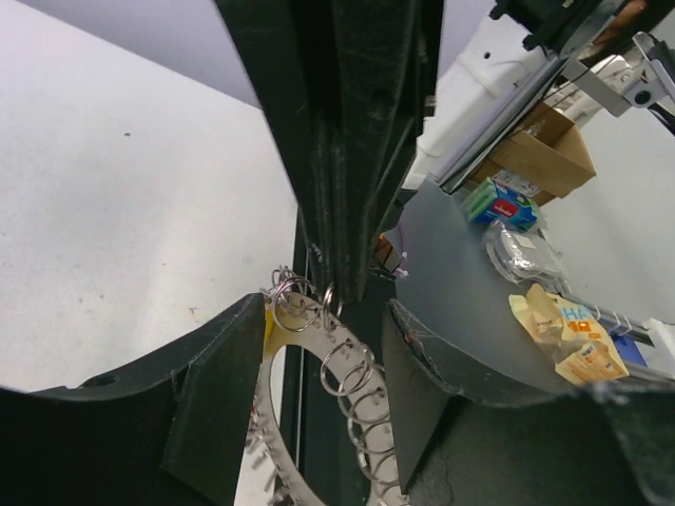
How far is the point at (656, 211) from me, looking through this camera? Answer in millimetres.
2192

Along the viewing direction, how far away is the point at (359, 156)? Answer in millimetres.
138

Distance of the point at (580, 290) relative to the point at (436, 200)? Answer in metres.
2.060

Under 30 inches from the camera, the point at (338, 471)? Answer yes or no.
yes

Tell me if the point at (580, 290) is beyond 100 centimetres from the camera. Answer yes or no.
yes

